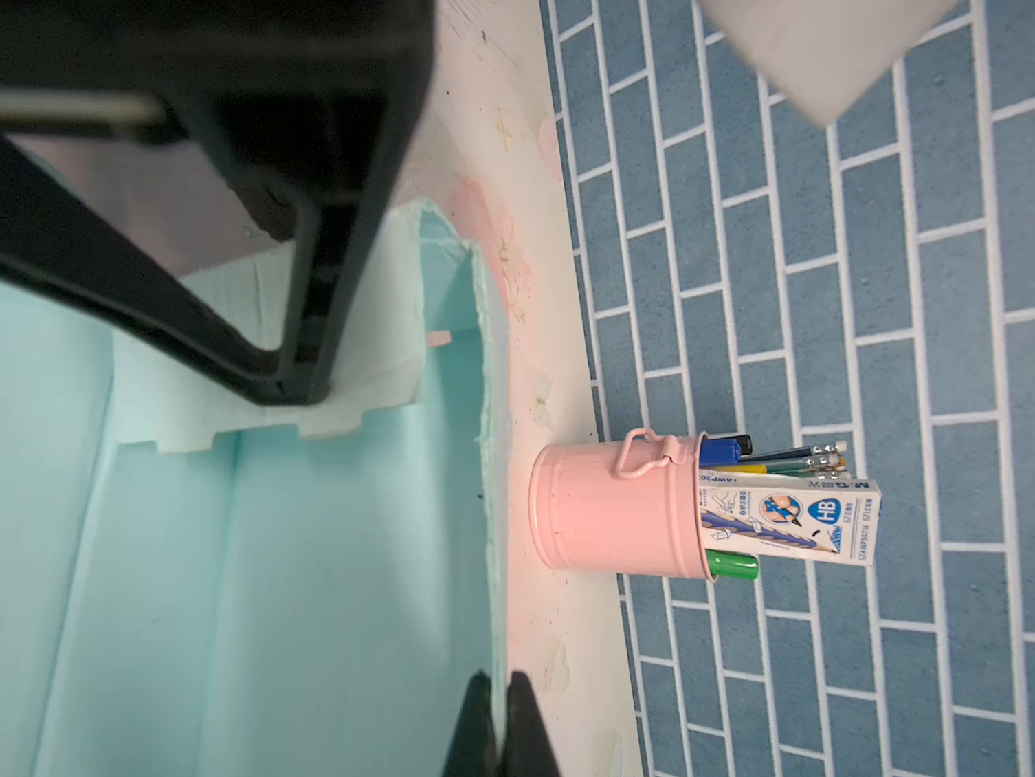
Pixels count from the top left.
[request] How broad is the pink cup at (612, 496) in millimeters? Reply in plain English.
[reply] Maybe 115 millimeters.
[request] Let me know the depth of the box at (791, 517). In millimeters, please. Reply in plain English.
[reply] About 297 millimeters.
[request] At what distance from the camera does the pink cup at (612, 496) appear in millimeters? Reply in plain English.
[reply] The pink cup at (612, 496) sits about 316 millimeters away.
